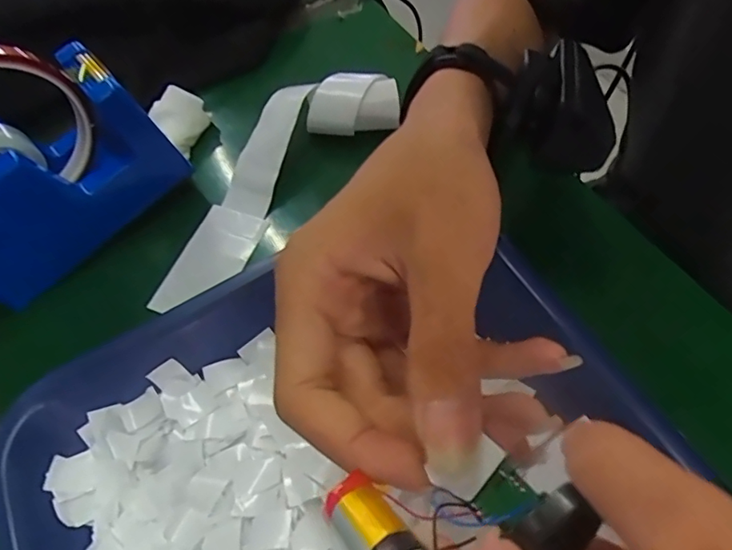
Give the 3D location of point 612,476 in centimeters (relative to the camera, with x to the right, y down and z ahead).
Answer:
(4.7, 3.8, 9.8)

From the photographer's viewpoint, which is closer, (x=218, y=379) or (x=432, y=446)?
(x=432, y=446)

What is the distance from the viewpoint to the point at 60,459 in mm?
233

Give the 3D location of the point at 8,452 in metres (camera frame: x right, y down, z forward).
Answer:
(-0.152, 0.076, 0.219)

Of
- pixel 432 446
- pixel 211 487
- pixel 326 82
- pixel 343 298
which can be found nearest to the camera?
pixel 432 446

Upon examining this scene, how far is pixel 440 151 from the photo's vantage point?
171mm

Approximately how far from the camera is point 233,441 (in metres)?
0.239

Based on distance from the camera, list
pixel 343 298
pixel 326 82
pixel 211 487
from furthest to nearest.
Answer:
pixel 326 82 > pixel 211 487 > pixel 343 298

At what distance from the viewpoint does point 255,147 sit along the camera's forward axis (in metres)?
0.325

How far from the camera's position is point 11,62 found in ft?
0.742

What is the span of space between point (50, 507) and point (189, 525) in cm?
6.0

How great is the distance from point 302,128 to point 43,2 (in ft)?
0.619

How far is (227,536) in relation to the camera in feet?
0.699

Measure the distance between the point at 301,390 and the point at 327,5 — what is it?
1.224 ft

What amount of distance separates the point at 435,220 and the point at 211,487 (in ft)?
0.516

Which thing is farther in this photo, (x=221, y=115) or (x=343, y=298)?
(x=221, y=115)

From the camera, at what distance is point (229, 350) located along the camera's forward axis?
0.853ft

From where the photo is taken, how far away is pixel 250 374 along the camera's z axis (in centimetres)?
25.3

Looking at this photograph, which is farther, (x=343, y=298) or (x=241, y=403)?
(x=241, y=403)

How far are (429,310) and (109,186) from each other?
0.719 feet

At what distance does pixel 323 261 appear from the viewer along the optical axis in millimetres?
155

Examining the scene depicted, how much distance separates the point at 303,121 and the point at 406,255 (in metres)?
0.204

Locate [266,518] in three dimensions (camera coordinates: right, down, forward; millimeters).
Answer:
(-41, 101, 213)
